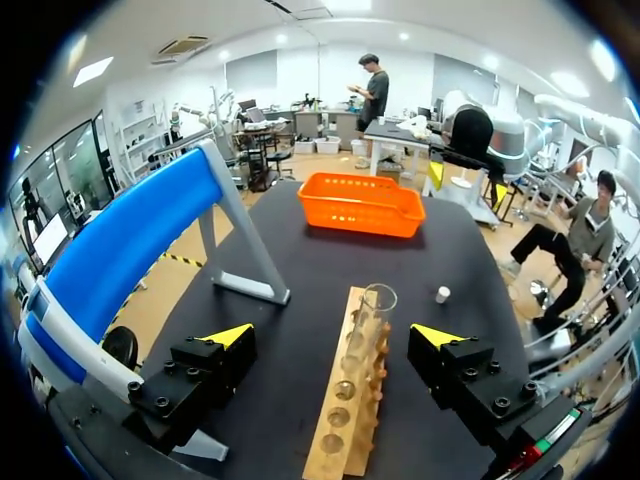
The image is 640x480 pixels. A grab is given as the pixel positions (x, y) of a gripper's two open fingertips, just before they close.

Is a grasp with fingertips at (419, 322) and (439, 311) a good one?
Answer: No

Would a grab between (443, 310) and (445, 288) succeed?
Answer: Yes

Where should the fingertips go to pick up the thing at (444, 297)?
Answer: [[431, 292], [449, 303]]

